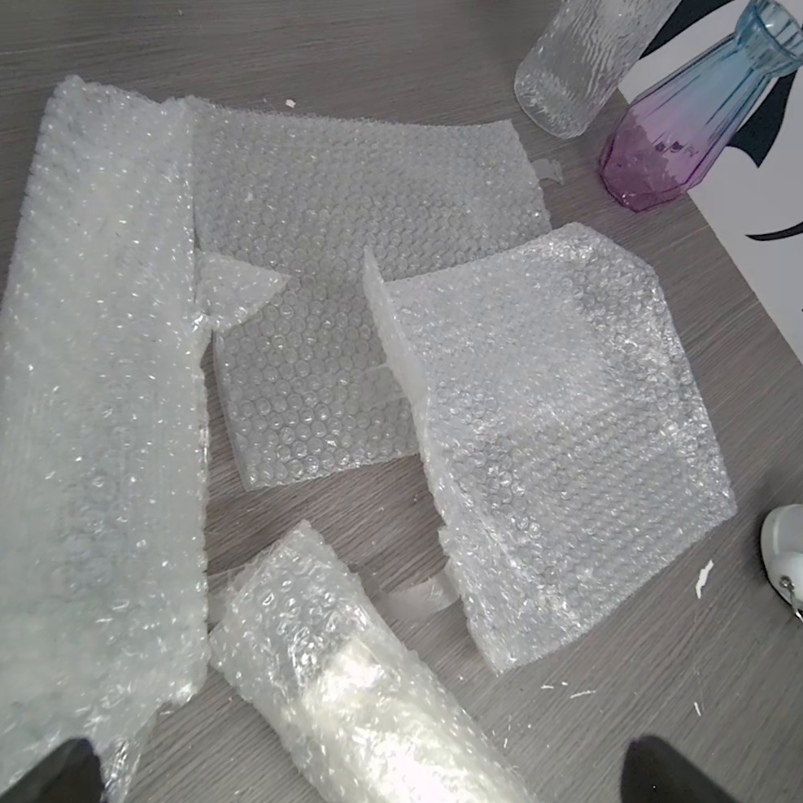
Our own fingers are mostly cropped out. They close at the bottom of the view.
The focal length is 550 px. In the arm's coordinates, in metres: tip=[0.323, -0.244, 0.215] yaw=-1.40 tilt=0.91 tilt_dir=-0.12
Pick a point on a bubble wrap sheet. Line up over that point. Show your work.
Bubble wrap sheet: at (383, 741)
Spot straight below the gripper: (214, 728)
Offset right in the picture ≈ 0.065 m
Offset up in the picture ≈ -0.004 m
Picture right, in the arm's axes = (cos(yaw), sin(yaw)) = (cos(-1.40), sin(-1.40)) = (0.170, -0.985)
Picture up, in the arm's axes = (-sin(yaw), cos(yaw)) = (0.985, 0.170)
Move = offset right × picture right + offset up × picture up = 0.065 × (0.170, -0.985) + (-0.004) × (0.985, 0.170) = (0.007, -0.065) m
Target = tip + move = (0.323, -0.244) + (0.007, -0.065) = (0.330, -0.309) m
Length of the move = √(0.007² + (-0.065)²) = 0.065 m
Already lined up (within 0.02 m)? 0.065 ≥ 0.02, so no
